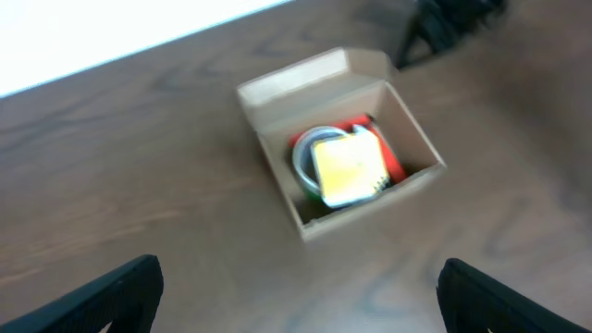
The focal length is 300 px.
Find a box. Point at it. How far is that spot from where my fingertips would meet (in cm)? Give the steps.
Where the fingertips would meet: at (295, 273), depth ≈ 9.5 cm
Box: at (334, 87), depth ≈ 45.0 cm
Ahead = object depth - fingertip depth = 45.0 - 9.5 = 35.5 cm
Right of the fingertips ≈ 5.5 cm
Down from the fingertips ≈ -15.2 cm
Straight-line distance = √(ahead² + right² + down²) = √(35.5² + 5.5² + (-15.2)²) = 39.0 cm
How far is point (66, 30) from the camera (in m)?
0.507
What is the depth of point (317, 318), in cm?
39.3
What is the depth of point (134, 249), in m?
0.439
